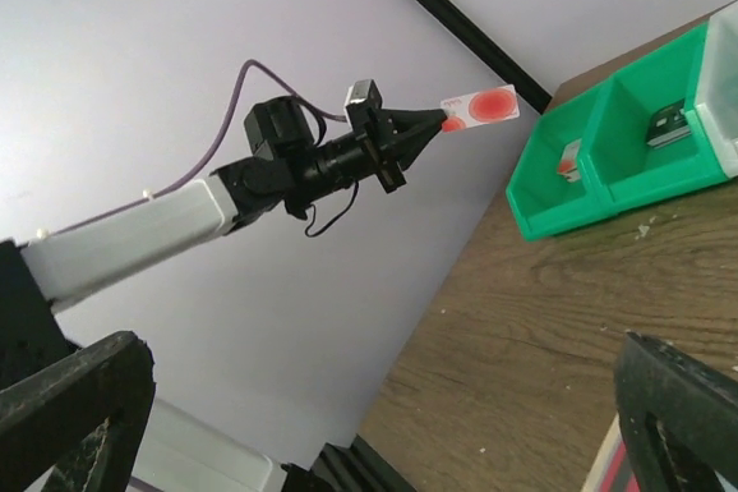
Input: What is the length of the thin card seen at 496,105 at its widest or tallest, whichever is longer in centimetres? No need to be exact.
Output: About 8 cm
Input: Checking: how far is the thin card seen at 496,105 from my camera right now in centimetres? No need to be exact.
Output: About 55 cm
